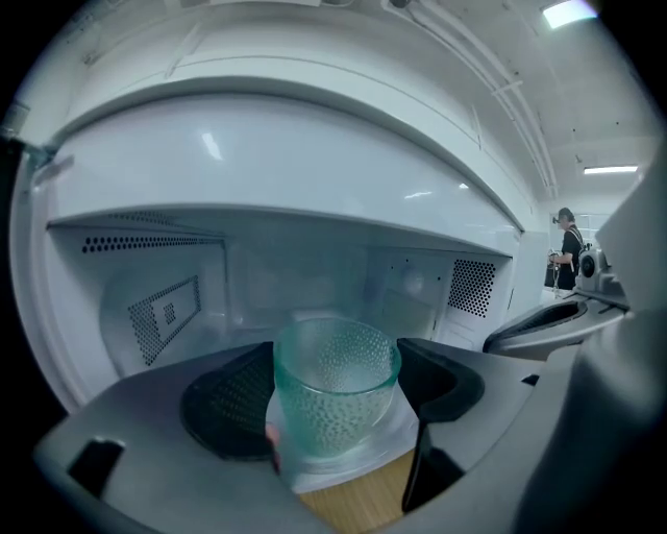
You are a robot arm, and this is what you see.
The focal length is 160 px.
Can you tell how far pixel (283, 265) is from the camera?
0.302 meters
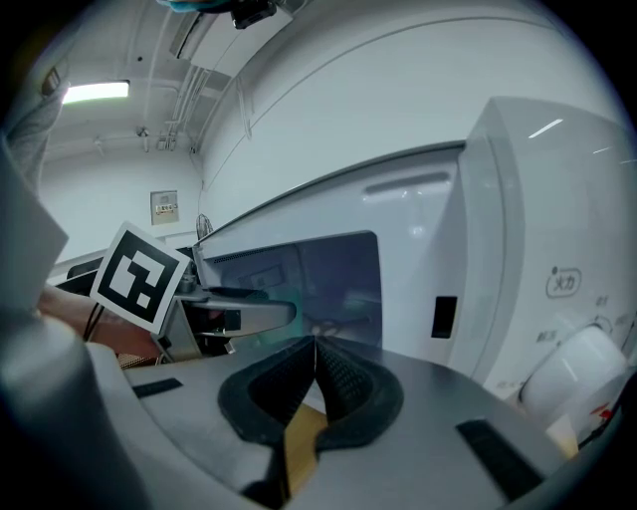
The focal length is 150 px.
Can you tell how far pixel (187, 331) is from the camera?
0.117 meters
